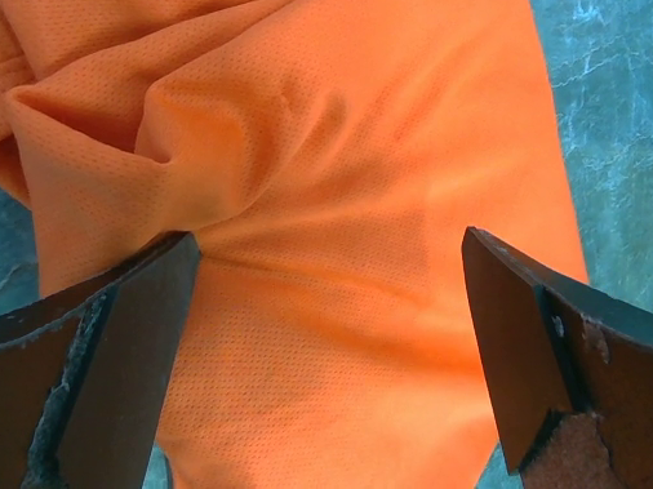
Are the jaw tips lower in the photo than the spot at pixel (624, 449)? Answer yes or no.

No.

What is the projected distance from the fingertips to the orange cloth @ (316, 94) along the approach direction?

About 0.024 m, forward only.

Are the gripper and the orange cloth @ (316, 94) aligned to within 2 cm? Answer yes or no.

no

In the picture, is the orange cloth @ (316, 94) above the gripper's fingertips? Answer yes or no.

Yes.

